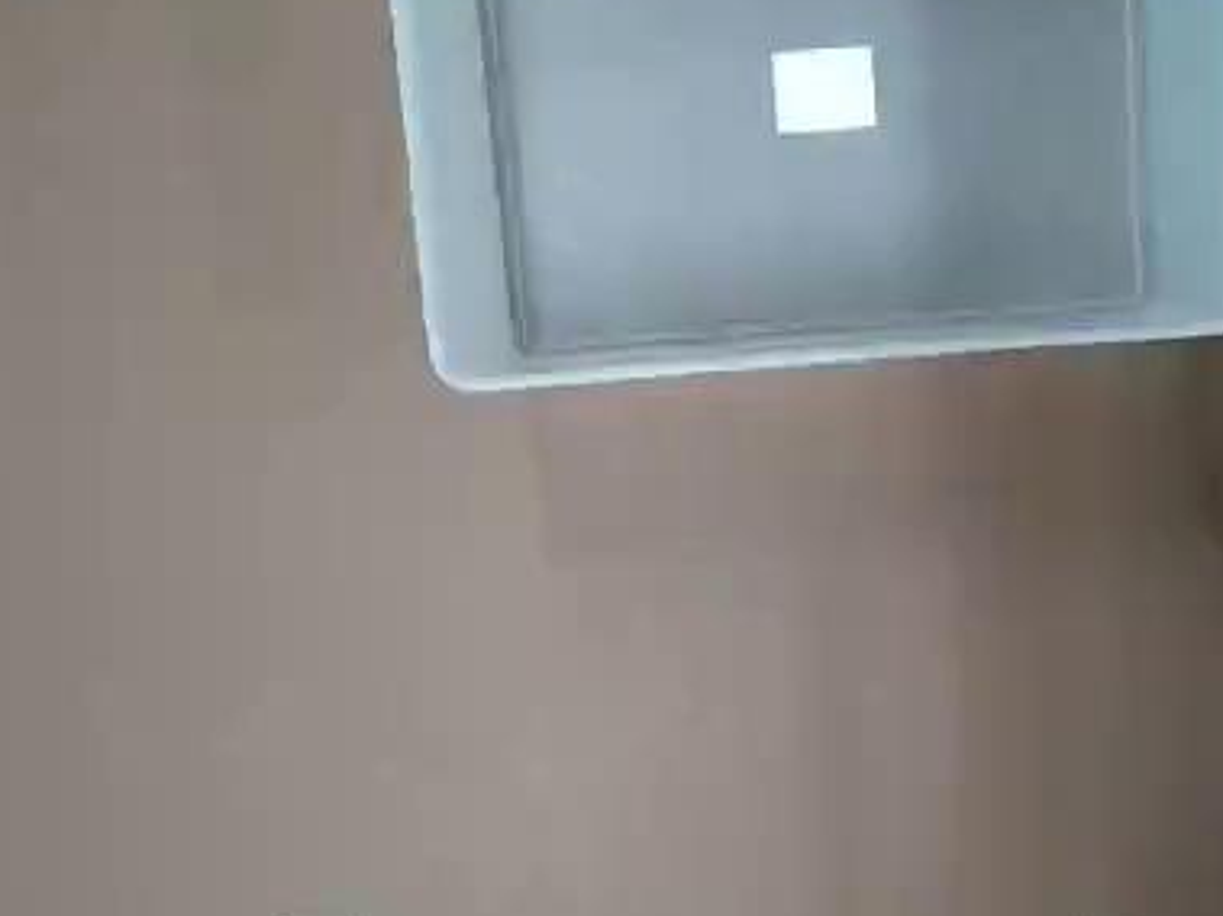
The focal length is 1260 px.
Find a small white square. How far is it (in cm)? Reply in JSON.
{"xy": [824, 88], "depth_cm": 57.2}
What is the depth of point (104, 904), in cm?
62.8
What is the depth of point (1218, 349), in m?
0.59
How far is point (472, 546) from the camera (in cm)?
60.1
